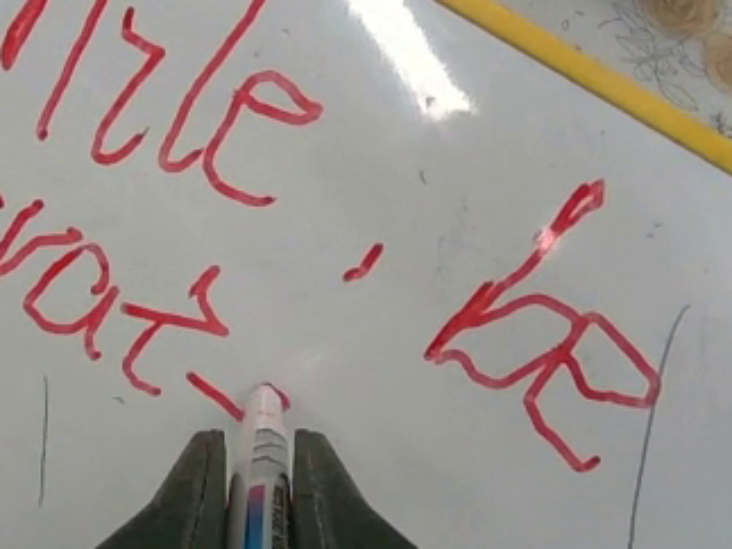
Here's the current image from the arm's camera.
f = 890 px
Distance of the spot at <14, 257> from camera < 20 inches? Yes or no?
yes
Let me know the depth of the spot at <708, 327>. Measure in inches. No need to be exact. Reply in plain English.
8 inches from the camera.
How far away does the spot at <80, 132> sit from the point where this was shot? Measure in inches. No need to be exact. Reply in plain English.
Depth: 8 inches.
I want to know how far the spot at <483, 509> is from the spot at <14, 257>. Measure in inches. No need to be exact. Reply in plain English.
Around 5 inches.
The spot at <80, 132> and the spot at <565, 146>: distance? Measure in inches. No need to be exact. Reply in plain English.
approx 4 inches
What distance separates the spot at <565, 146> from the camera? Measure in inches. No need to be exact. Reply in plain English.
It's 8 inches away.
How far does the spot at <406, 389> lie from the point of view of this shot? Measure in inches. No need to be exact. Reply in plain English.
I'd say 8 inches.
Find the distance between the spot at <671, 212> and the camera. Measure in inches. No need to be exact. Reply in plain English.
Looks like 8 inches.
